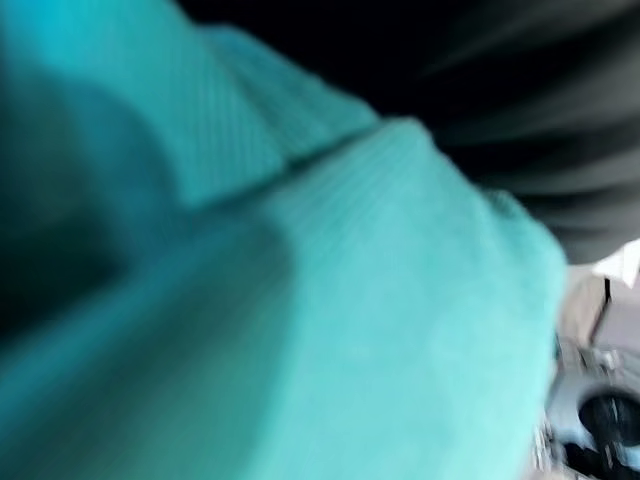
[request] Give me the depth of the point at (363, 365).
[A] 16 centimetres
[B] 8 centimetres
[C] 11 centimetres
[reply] B
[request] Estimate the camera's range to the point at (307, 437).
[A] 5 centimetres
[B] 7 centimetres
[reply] B
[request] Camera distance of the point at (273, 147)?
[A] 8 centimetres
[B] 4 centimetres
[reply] A
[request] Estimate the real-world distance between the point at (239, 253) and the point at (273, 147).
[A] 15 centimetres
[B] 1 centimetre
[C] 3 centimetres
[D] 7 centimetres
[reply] C
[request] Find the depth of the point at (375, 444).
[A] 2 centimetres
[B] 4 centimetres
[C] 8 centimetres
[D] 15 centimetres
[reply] C
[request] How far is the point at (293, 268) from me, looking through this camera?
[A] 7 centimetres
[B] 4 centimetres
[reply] A
